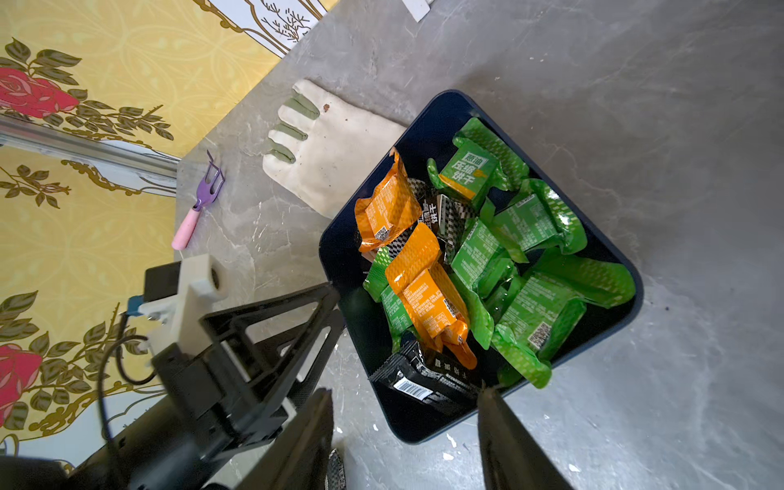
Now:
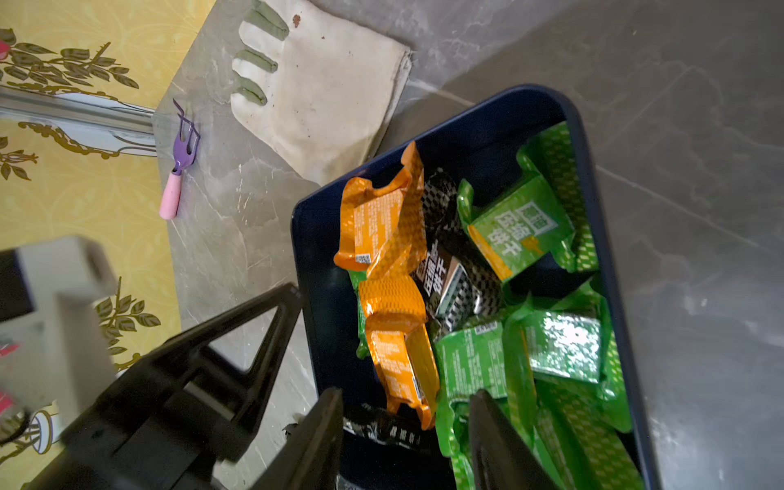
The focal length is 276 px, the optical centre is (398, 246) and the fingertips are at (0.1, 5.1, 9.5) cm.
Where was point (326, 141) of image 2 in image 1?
[344, 188]
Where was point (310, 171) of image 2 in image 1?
[329, 211]
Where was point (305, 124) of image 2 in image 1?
[327, 177]
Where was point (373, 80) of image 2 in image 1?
[382, 147]
